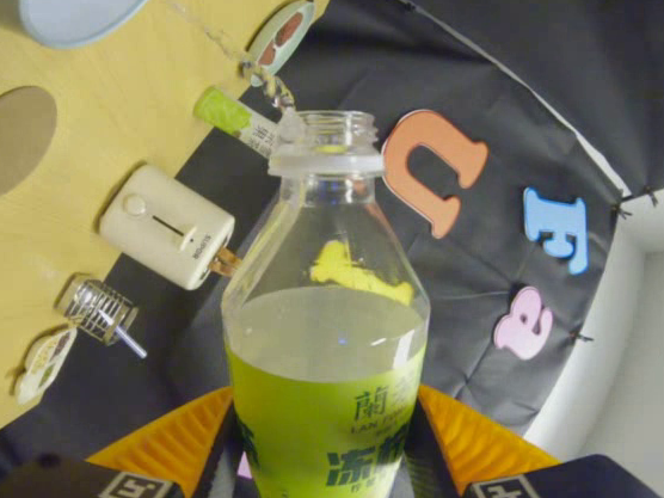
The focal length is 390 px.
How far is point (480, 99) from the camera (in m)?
1.033
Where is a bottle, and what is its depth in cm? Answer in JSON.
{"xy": [326, 331], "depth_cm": 9.2}
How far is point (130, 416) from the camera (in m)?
0.669
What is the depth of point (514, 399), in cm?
104.4
